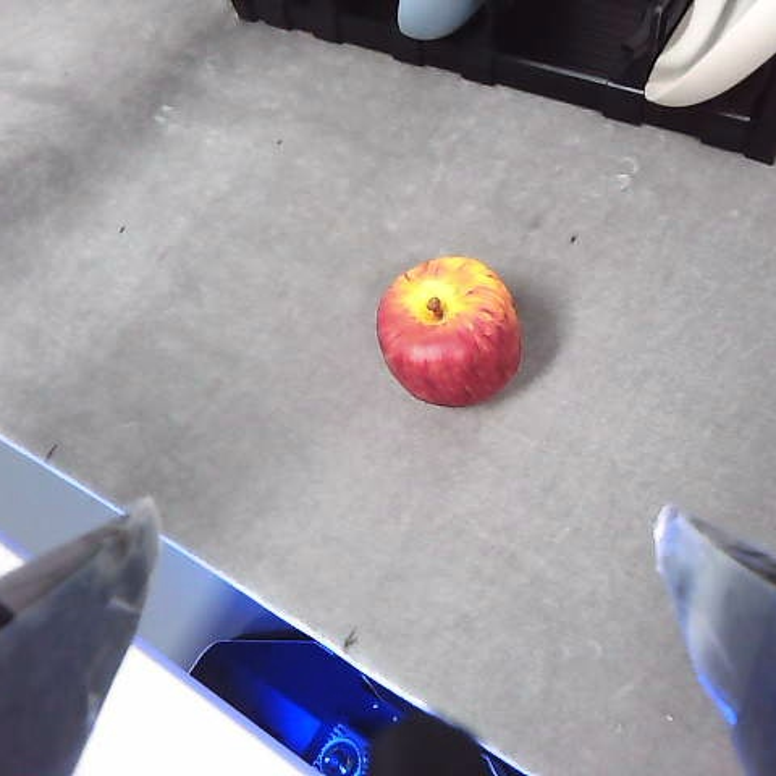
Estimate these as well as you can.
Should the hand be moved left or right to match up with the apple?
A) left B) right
B
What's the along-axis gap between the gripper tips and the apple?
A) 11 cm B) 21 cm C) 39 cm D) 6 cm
B
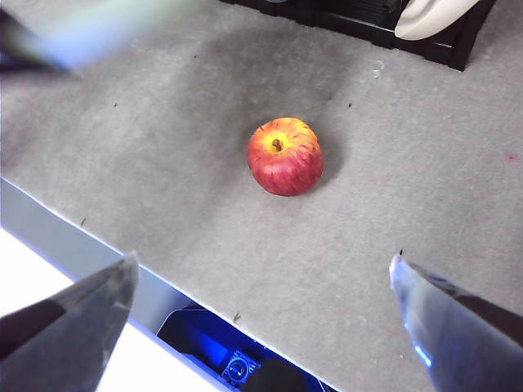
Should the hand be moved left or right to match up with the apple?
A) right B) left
A
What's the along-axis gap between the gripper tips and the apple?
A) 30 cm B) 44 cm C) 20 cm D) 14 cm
C
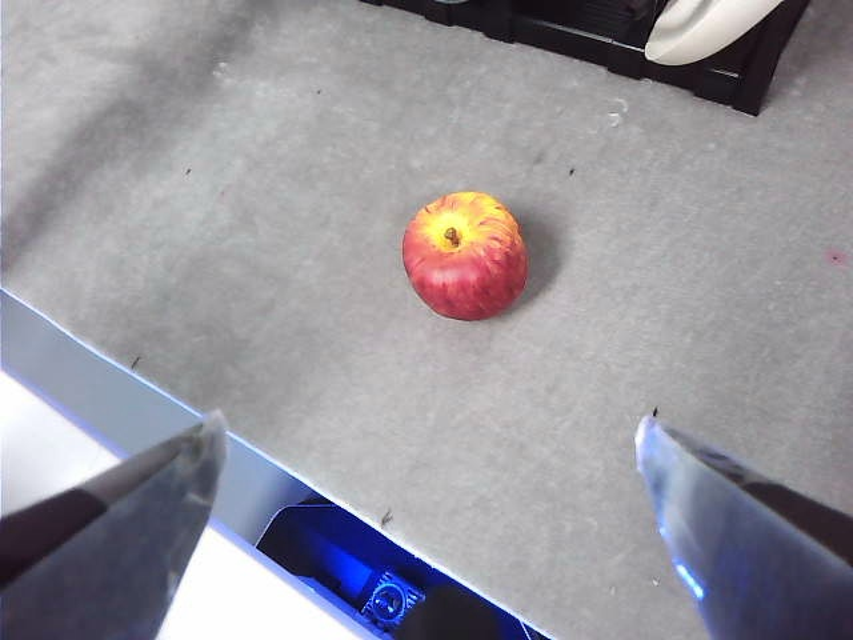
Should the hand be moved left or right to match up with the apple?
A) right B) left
A
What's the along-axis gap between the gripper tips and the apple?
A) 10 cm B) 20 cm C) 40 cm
B
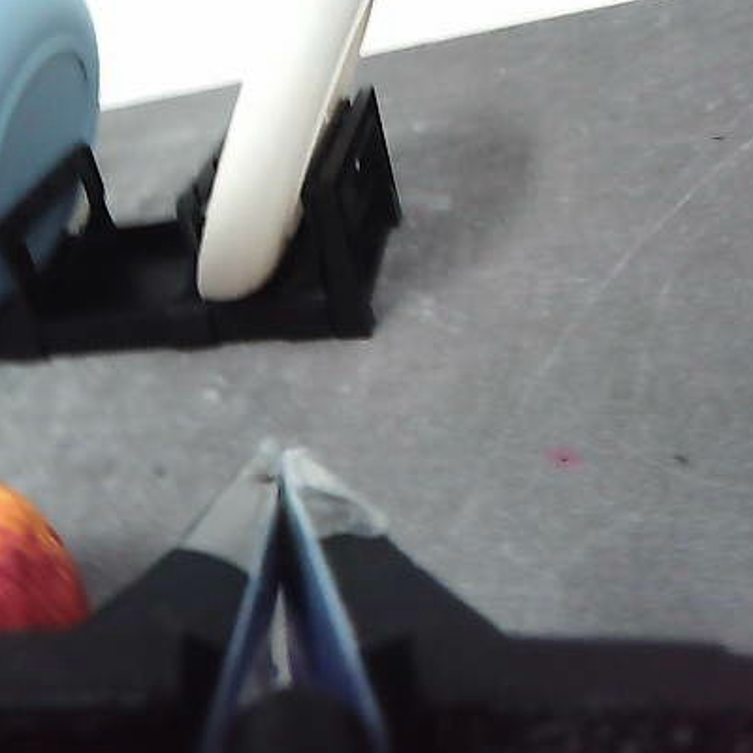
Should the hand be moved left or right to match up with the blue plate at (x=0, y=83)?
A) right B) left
B
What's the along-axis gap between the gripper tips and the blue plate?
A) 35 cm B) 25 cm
B
